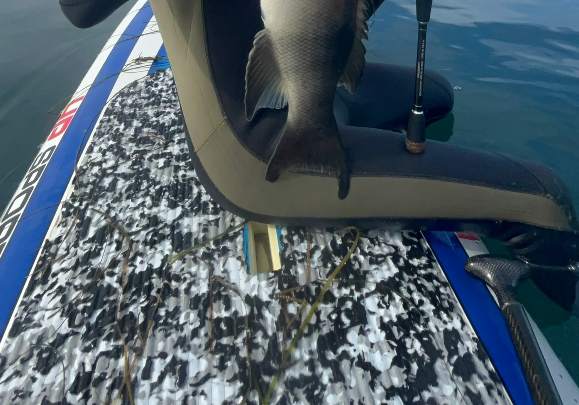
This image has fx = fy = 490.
In terms of distance to the camera, between the black rod butt located at [416, 133] and the fish dorsal fin located at [263, 78] the larger belongs to the black rod butt.
For the black rod butt located at [416, 133], the width is 30 mm.
The span of the fish dorsal fin located at [263, 78] from edge to edge is 42 mm.
From the viewpoint of this photo, the fish tail fin located at [310, 155] is 653 mm away.
